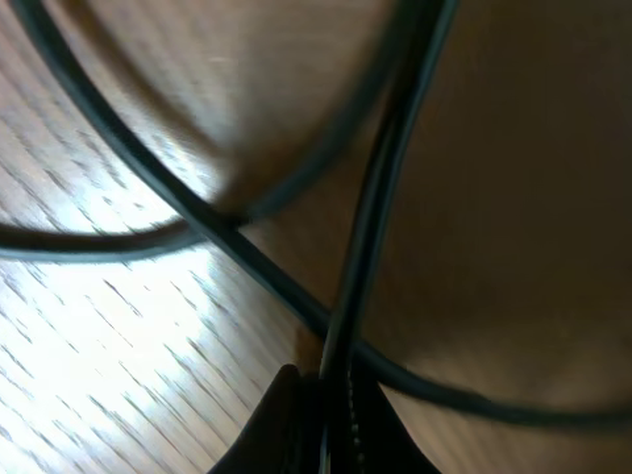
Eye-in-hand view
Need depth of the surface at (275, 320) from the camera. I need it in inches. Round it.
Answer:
4
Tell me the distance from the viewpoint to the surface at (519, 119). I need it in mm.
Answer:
82
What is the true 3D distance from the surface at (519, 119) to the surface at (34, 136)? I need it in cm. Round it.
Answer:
9
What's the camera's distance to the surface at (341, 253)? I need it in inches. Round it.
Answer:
4
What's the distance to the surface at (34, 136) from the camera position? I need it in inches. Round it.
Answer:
3
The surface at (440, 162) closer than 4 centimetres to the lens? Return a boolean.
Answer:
False
